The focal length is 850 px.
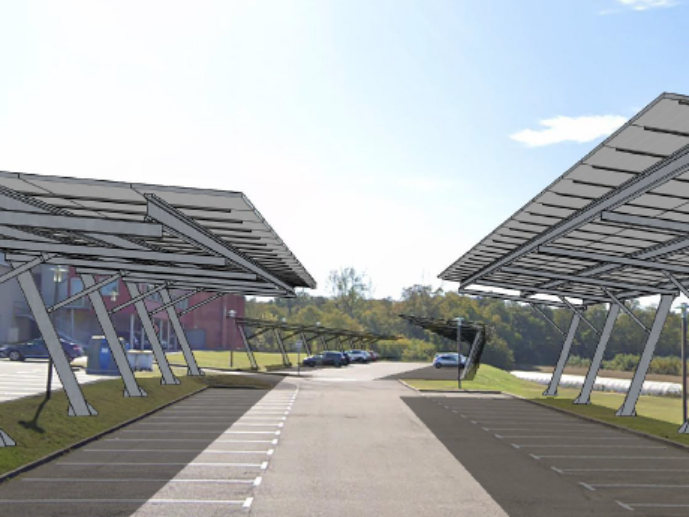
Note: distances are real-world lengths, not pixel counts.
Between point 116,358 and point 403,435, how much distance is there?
41.7 ft

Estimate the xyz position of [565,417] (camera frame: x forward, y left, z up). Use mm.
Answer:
(32278, -8708, -6263)

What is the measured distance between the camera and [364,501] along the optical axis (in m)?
13.8

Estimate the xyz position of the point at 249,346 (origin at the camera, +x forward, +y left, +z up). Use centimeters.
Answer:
(5986, 648, -632)

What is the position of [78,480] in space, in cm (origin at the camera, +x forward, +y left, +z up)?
(1561, 476, -405)

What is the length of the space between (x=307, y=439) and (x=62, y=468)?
6823mm

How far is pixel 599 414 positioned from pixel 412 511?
22.8m

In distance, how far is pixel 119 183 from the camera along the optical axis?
17.1 m

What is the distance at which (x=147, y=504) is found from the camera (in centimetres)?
1336

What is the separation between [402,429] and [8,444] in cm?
1140

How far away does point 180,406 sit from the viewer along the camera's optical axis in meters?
31.7

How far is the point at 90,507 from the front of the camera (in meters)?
13.0

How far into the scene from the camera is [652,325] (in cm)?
3242

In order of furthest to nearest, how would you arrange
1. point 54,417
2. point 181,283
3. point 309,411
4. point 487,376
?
point 487,376
point 181,283
point 309,411
point 54,417

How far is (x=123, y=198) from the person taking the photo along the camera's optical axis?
18230 millimetres

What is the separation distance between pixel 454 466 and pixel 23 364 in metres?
44.7

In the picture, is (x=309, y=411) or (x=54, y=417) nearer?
(x=54, y=417)

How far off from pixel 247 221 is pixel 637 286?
62.6 ft

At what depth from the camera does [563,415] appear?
32924 mm

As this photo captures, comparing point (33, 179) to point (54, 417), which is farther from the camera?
point (54, 417)

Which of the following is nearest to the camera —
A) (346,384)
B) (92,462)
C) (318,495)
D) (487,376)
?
(318,495)

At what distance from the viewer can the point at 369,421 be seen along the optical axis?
27361 mm
